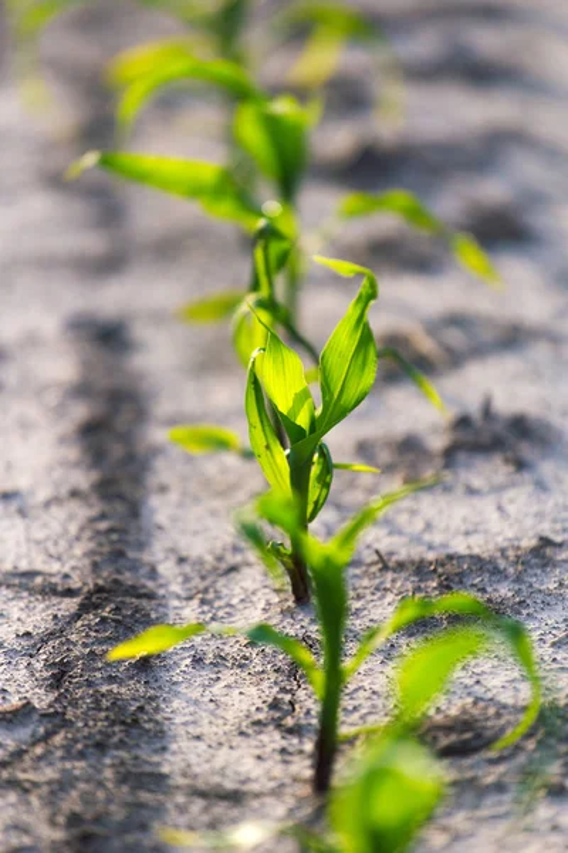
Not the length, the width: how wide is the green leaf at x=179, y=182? 1.6 centimetres
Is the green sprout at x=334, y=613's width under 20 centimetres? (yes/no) yes
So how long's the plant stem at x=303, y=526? 5.6 centimetres
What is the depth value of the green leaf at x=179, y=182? 64.9 centimetres
